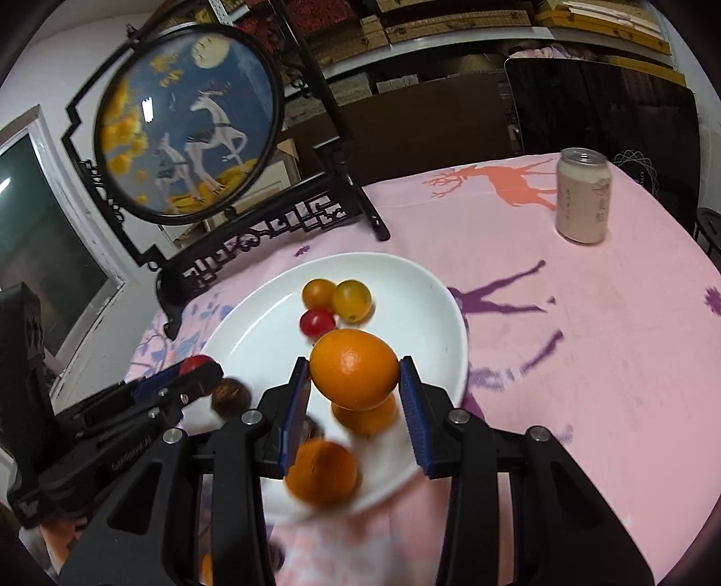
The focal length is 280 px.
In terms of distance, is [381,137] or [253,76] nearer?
[253,76]

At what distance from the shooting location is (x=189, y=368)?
162mm

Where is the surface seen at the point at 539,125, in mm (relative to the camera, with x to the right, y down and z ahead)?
(608, -564, 647)

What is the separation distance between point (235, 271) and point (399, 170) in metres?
0.78

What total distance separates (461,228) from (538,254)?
102 millimetres

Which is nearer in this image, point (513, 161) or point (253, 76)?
point (253, 76)

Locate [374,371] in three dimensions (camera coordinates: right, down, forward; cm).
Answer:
(0.7, 3.1, 10.7)

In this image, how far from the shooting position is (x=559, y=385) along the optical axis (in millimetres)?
145

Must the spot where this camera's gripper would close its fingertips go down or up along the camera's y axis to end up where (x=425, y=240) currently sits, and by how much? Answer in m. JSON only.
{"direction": "up", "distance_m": 0.099}

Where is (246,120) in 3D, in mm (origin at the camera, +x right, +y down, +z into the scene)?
(-147, -232, 297)

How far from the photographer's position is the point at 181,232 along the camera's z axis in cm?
122.6

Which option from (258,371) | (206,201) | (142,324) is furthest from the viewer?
(142,324)

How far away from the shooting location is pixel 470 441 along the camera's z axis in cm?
6.3

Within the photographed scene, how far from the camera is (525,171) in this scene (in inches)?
13.88

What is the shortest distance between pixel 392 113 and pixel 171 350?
97.6cm

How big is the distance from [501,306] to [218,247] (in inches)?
15.52

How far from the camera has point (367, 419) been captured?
0.15m

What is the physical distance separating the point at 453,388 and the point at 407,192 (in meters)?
0.35

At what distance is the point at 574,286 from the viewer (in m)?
0.19

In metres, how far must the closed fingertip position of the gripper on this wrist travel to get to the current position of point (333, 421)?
0.09

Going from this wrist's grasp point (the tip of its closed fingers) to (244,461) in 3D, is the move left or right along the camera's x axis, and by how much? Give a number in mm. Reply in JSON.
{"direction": "left", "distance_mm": 29}

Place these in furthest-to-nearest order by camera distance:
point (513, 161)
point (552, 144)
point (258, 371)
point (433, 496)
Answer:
point (552, 144) → point (513, 161) → point (258, 371) → point (433, 496)

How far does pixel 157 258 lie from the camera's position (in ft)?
1.24

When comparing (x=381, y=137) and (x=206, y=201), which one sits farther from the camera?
(x=381, y=137)

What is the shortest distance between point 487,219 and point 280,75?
1.076 ft

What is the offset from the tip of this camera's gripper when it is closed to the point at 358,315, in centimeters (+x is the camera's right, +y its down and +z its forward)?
(0.1, -1.8, 11.1)

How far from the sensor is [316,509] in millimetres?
121
